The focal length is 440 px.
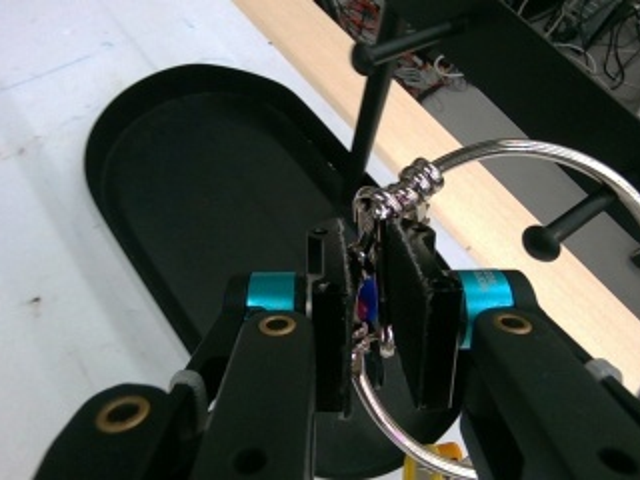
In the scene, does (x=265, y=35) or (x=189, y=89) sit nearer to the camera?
(x=189, y=89)

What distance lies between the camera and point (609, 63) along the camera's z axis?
146.4 cm

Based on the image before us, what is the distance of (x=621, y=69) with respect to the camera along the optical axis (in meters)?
1.456

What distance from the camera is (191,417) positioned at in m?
0.062

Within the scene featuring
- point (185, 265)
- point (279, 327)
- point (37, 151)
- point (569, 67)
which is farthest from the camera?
point (37, 151)

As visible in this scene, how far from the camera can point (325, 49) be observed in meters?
0.372

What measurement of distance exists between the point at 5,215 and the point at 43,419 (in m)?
0.133

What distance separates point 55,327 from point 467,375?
9.97 inches

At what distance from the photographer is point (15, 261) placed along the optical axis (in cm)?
26.6

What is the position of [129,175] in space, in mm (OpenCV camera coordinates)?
(-132, -45, 299)

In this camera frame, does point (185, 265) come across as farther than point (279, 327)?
Yes

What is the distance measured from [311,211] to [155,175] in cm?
11.1

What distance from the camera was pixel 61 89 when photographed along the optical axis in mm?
326

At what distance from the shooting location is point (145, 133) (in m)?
0.314

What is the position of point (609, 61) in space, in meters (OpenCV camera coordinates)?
(0.988, -0.611, 1.470)

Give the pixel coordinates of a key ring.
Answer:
(539, 301)

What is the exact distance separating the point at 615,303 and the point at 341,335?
327 mm

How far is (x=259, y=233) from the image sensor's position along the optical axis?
29.3cm
